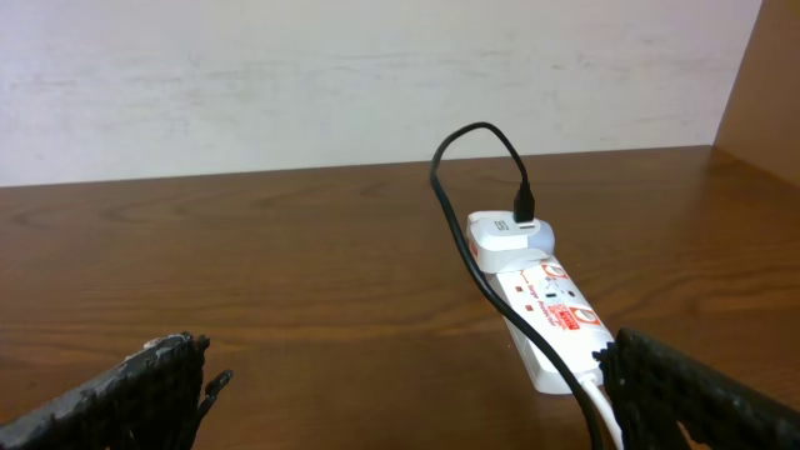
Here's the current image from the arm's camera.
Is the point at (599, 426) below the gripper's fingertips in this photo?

Yes.

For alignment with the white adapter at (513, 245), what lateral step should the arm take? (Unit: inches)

I need to move sideways to line up with the white adapter at (513, 245), and the move is 4 in to the right.

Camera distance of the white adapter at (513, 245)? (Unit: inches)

The range from the camera to the white adapter at (513, 245) is 13 in.

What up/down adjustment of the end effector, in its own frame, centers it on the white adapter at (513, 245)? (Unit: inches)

For the arm to point straight at the white adapter at (513, 245), its up/down shift in the gripper frame is 3 in down.

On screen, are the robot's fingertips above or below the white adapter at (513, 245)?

The robot's fingertips appear below the white adapter at (513, 245) in the picture.

